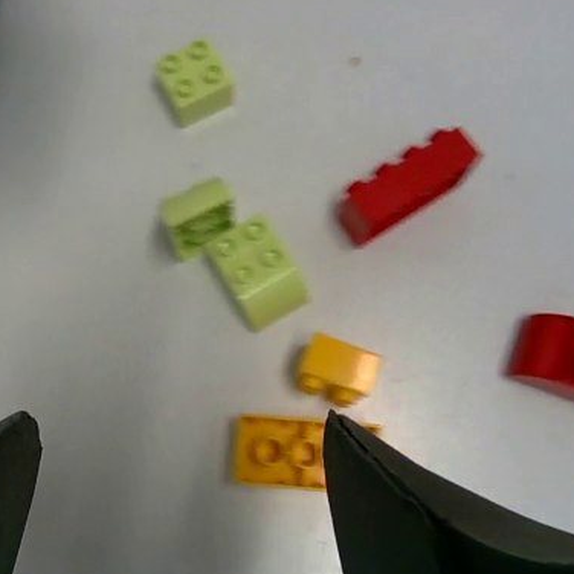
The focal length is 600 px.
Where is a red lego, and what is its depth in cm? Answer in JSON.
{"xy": [379, 200], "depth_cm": 27.5}
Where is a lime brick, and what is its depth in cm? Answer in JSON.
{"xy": [196, 81], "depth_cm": 30.6}
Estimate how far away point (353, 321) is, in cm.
29.8
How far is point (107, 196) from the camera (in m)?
0.32
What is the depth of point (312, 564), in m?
0.28
